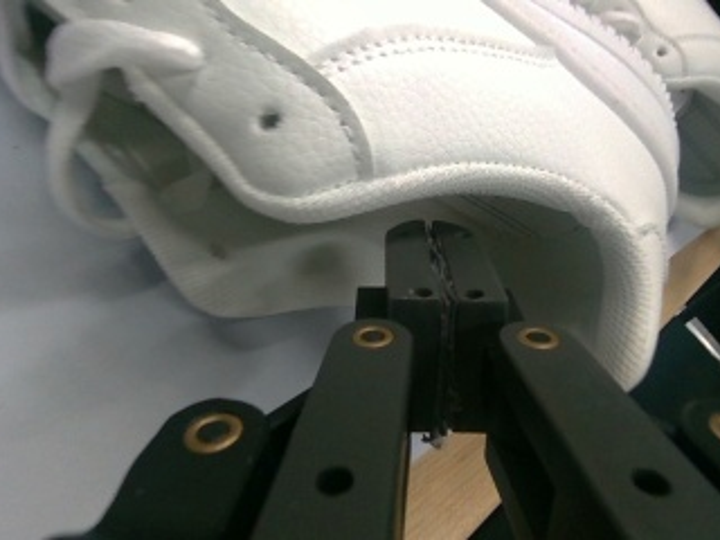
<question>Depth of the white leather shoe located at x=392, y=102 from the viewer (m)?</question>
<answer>0.092</answer>
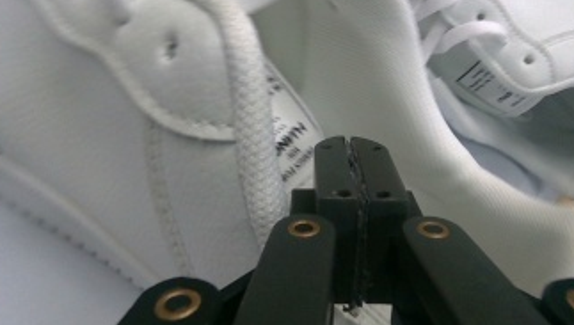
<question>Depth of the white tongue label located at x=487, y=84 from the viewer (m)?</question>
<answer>0.192</answer>
